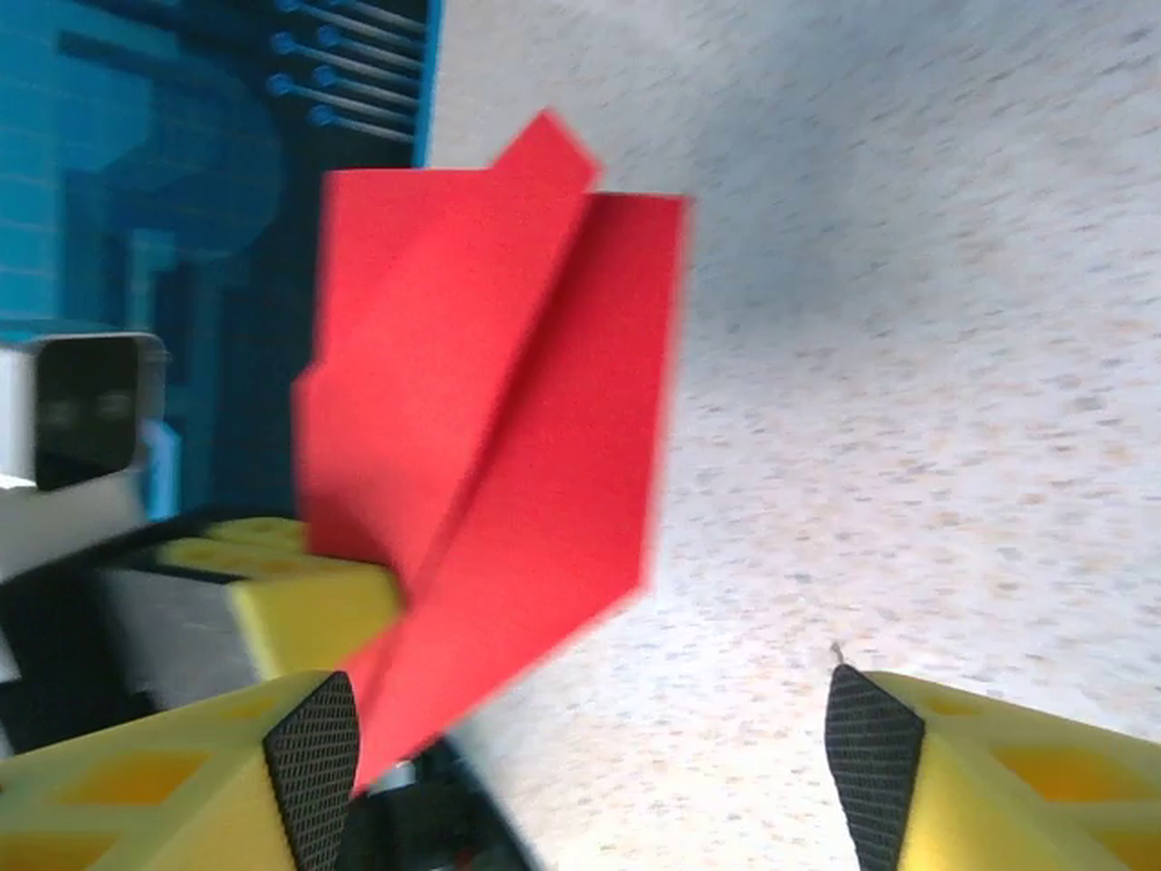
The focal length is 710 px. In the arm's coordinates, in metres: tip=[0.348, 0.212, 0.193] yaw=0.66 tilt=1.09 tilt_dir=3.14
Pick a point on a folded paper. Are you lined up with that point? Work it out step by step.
Folded paper: pixel (499, 436)
Where the gripper would land if lowered straight down: (1157, 606)
Error right in the picture ~ -0.081 m
Error up in the picture ~ 0.047 m
Picture right, in the arm's axes = (cos(yaw), sin(yaw)) = (cos(0.66), sin(0.66)) = (0.790, 0.613)
Picture up, in the arm's axes = (-sin(yaw), cos(yaw)) = (-0.613, 0.790)
Move = error right * picture right + error up * picture up = -0.081 * (0.790, 0.613) + 0.047 * (-0.613, 0.790) = (-0.093, -0.013) m
New position = tip + move = (0.348, 0.212) + (-0.093, -0.013) = (0.255, 0.199) m
Length of the move = sqrt((-0.093)**2 + (-0.013)**2) = 0.094 m
Lined up (within 0.02 m)? 0.094 >= 0.02, so no
